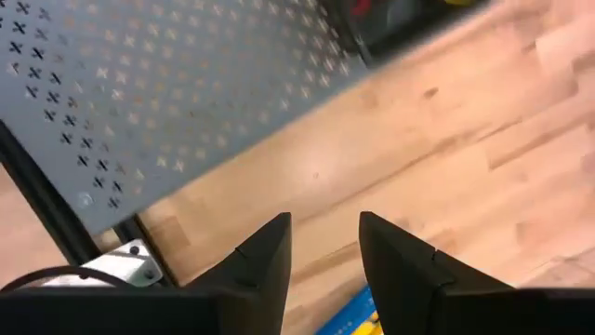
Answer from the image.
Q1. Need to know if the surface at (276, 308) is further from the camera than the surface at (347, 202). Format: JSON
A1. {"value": false}

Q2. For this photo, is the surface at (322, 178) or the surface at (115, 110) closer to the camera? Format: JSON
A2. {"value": "surface at (115, 110)"}

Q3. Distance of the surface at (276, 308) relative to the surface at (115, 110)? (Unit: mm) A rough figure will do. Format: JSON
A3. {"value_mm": 166}

